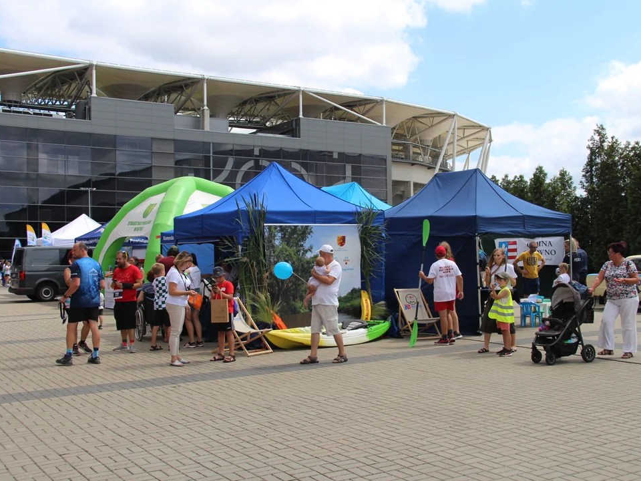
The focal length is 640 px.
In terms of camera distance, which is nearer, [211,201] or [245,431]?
[245,431]

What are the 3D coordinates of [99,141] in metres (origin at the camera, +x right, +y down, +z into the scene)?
(-17.46, -7.82, 50.89)

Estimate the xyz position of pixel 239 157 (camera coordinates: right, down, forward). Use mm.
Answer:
(-7145, -7265, 56764)

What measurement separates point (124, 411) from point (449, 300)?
20.0ft

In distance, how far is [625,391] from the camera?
704 cm

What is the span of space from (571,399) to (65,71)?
5358 cm

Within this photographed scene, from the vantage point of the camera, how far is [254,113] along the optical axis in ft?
218

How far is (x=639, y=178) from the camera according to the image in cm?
2885

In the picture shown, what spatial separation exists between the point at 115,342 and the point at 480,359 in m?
6.91

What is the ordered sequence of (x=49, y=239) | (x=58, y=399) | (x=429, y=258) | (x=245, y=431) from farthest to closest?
(x=49, y=239), (x=429, y=258), (x=58, y=399), (x=245, y=431)

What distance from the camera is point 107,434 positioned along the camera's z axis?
5715mm

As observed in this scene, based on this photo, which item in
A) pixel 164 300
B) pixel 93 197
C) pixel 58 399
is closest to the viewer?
pixel 58 399

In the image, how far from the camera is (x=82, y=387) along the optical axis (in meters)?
7.93

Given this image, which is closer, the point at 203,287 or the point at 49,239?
the point at 203,287

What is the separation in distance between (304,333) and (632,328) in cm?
513

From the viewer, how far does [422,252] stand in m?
13.4

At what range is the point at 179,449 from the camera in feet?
17.1

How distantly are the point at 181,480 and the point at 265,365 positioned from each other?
193 inches

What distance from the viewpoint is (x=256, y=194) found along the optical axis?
11898 millimetres

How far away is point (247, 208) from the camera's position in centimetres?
1147

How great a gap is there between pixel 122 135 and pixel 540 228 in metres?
44.0

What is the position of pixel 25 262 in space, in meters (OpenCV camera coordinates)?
(-11.00, 0.83, 24.04)

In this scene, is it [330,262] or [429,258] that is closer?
[330,262]
